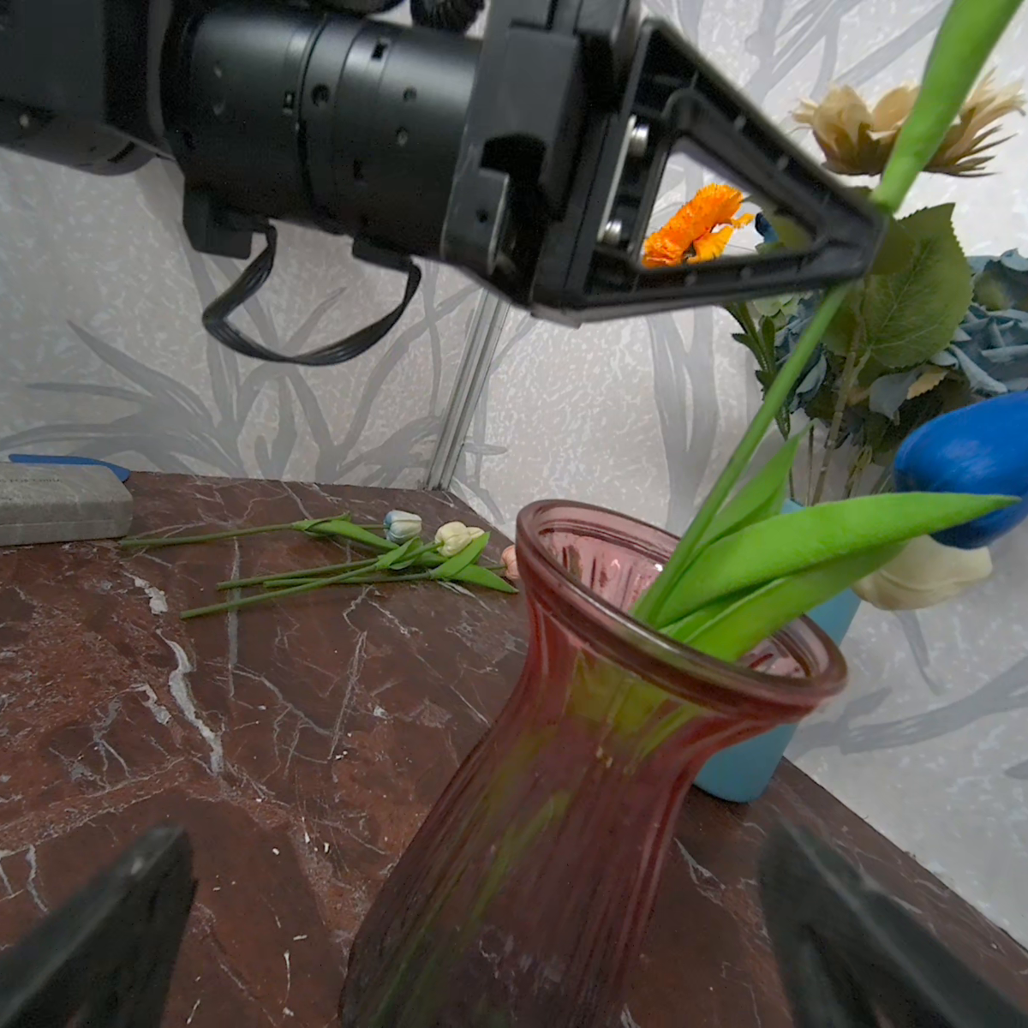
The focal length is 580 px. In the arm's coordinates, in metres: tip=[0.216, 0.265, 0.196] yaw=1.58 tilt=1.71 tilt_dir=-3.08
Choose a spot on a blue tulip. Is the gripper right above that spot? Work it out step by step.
Blue tulip: at (1001, 444)
Where the gripper would land: below the image
Error right in the image ~ 0.120 m
Error up in the image ~ 0.076 m
Image right, in the arm's axes = (cos(yaw), sin(yaw)) = (cos(1.58), sin(1.58)) = (-0.009, 1.000)
Image up, in the arm's axes = (-sin(yaw), cos(yaw)) = (-1.000, -0.009)
Move = error right * image right + error up * image up = 0.120 * (-0.009, 1.000) + 0.076 * (-1.000, -0.009) = (-0.077, 0.119) m
Target = tip + move = (0.216, 0.265) + (-0.077, 0.119) = (0.139, 0.384) m
Length of the move = sqrt((-0.077)**2 + 0.119**2) = 0.142 m
Lined up (within 0.02 m)? 0.142 >= 0.02, so no
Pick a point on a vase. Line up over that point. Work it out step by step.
Vase: at (499, 936)
Where the gripper would land: below the image
Error right in the image ~ 0.042 m
Error up in the image ~ 0.058 m
Image right, in the arm's axes = (cos(yaw), sin(yaw)) = (cos(1.58), sin(1.58)) = (-0.009, 1.000)
Image up, in the arm's axes = (-sin(yaw), cos(yaw)) = (-1.000, -0.009)
Move = error right * image right + error up * image up = 0.042 * (-0.009, 1.000) + 0.058 * (-1.000, -0.009) = (-0.058, 0.041) m
Target = tip + move = (0.216, 0.265) + (-0.058, 0.041) = (0.158, 0.306) m
Length of the move = sqrt((-0.058)**2 + 0.041**2) = 0.071 m
Lined up before moving (within 0.02 m)? 0.071 >= 0.02, so no
